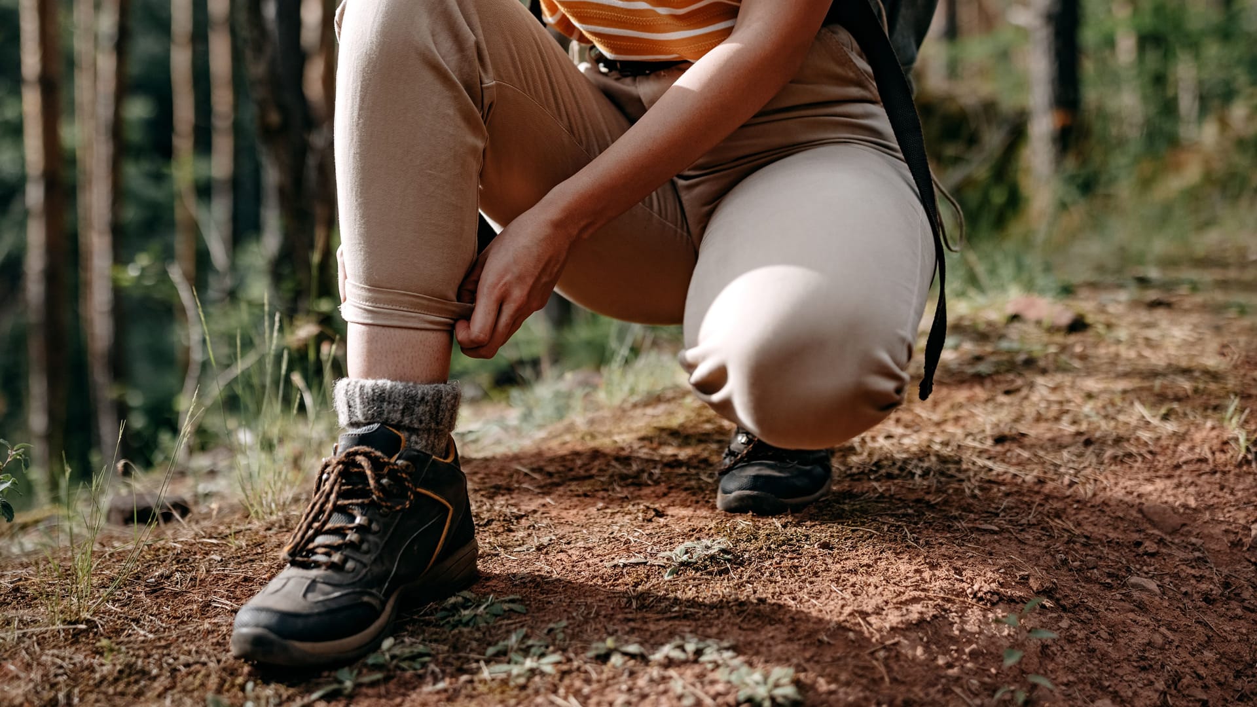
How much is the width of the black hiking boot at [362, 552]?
Roughly 4.7 in

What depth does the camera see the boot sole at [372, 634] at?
Roughly 30.2 in

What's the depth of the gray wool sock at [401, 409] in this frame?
Roughly 31.3 in

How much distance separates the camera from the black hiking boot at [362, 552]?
Roughly 30.7 in

